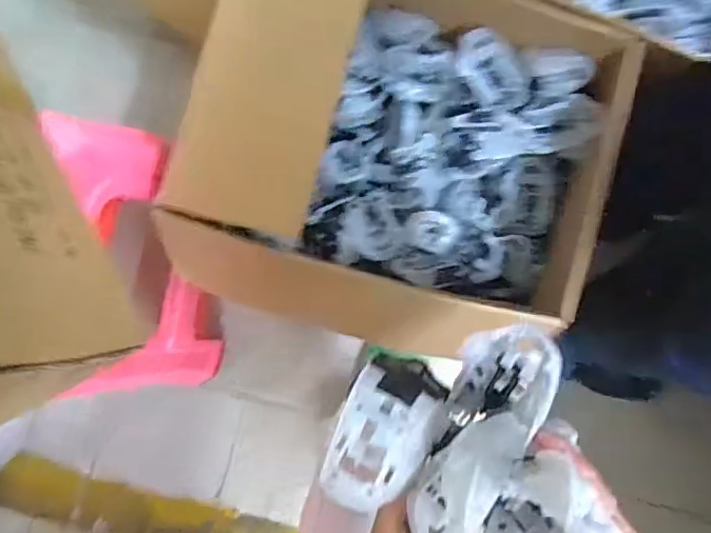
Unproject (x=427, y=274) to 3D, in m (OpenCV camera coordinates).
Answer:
(0.103, 0.010, 0.824)

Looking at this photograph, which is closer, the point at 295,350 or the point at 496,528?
the point at 496,528

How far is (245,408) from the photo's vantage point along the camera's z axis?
3.610ft

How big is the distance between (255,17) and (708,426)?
1018 mm

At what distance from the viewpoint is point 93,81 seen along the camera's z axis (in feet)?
4.685

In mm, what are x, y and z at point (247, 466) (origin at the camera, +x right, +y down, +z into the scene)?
(-186, 354, 1106)

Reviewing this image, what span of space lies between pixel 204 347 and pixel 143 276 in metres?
0.210

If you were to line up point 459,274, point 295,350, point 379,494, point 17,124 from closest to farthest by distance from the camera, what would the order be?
point 379,494 → point 17,124 → point 459,274 → point 295,350

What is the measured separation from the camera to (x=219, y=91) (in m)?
0.722

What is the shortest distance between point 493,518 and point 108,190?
558 mm

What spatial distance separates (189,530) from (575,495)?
995 millimetres

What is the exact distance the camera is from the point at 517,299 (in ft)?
2.944

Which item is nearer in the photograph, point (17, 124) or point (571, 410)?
point (17, 124)

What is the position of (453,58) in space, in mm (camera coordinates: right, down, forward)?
(137, -290, 801)

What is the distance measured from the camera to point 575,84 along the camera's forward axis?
0.749 meters

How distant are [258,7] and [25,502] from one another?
0.904 meters

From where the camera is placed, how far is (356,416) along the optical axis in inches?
14.22

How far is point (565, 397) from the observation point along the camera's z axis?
1.172 meters

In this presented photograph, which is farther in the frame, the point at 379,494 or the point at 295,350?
the point at 295,350

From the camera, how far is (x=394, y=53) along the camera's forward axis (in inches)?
32.64

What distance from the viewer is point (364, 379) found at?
0.377 meters

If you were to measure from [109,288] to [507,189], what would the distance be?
0.558m

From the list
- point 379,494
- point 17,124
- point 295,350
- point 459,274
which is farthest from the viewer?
point 295,350
